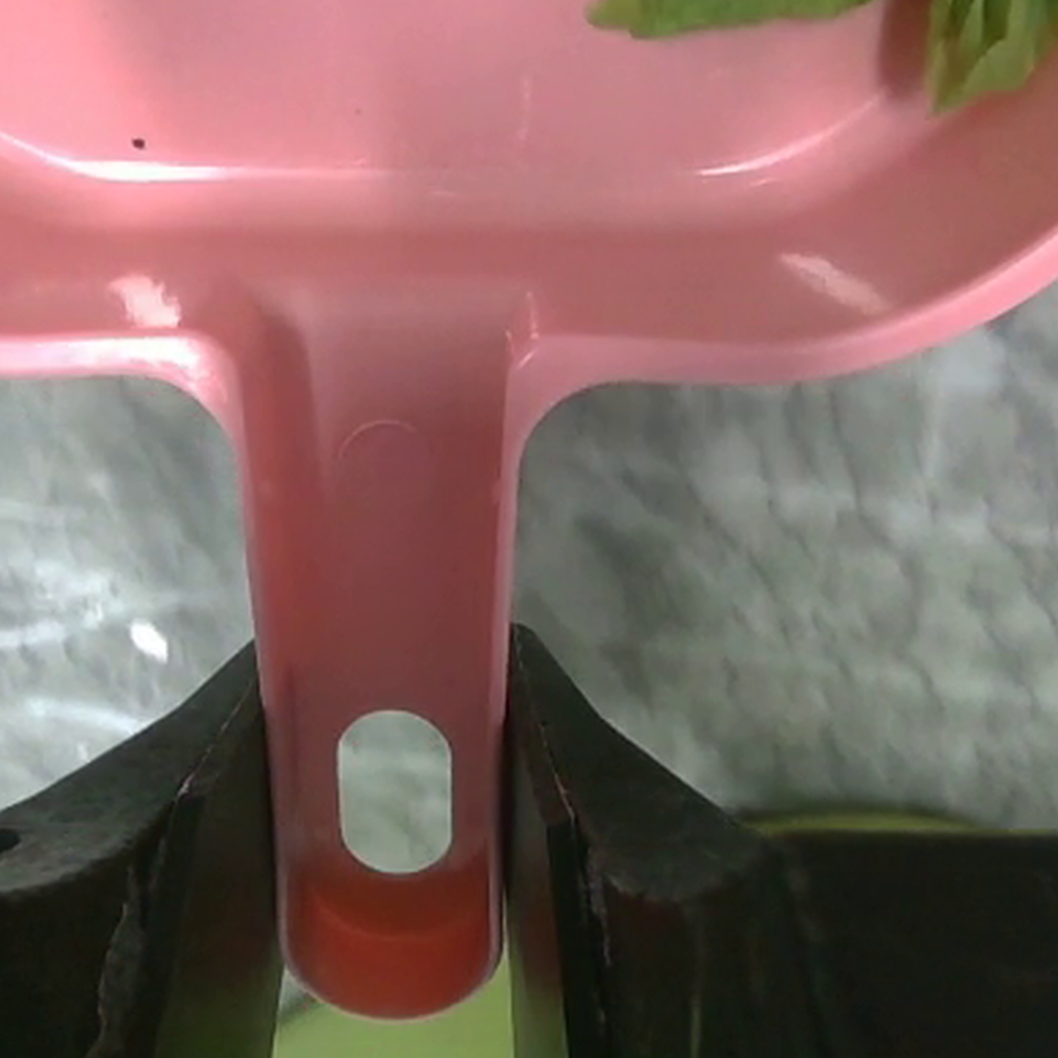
the handle @ <378, 446> real width ... 1.0 inches.
